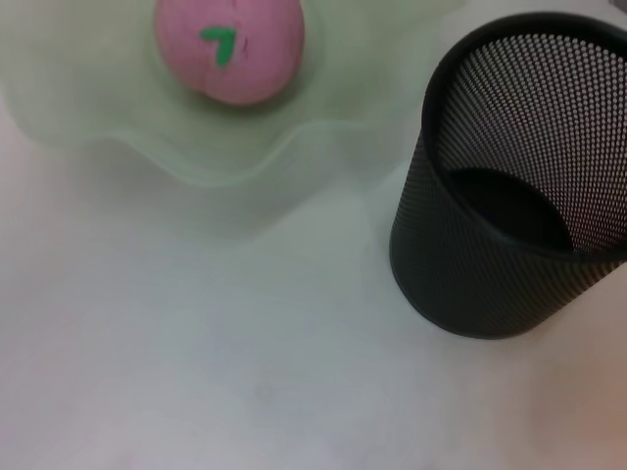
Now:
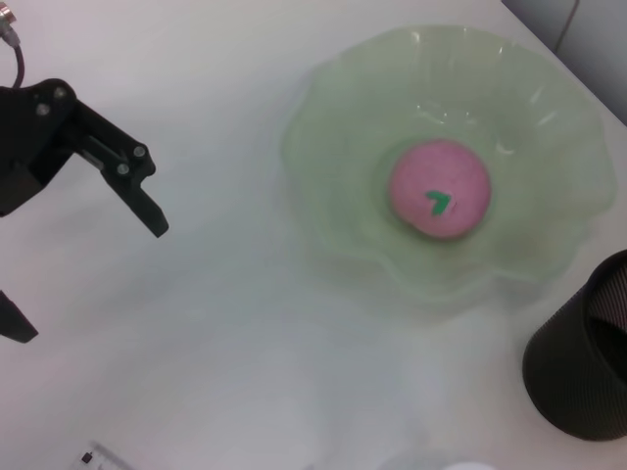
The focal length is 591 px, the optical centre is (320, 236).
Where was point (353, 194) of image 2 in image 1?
[117, 68]
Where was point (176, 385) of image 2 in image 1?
out of view
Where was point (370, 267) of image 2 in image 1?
[159, 168]
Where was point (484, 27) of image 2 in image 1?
out of view
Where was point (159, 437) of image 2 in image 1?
out of view
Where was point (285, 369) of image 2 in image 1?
[43, 341]
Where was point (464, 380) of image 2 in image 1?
[312, 295]
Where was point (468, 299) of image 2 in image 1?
[304, 182]
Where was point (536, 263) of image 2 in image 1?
[379, 108]
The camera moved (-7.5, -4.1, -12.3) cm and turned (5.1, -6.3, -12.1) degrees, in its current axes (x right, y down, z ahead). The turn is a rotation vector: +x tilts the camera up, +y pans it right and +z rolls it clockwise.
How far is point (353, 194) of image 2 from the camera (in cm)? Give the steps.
Same point in image 1: (117, 68)
Lens distortion: small
Without the rotation = (117, 68) rotated by (-5.1, 6.3, 12.1) degrees = (223, 97)
Parallax in x = 223 - 353 = -130 px
Pixels from centre = 223 - 320 = -97 px
Depth = (focal length * move right - pixels from centre * move ahead) / parallax = (591 * (-7.5) - (-97) * (-12.3)) / (-130) = (-4432.5 - 1193.1) / (-130) = -5625.6 / (-130) = 43.3 cm
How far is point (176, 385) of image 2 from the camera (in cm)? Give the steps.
Same point in image 1: out of view, so can't triangulate
Depth ≈ 37.8 cm
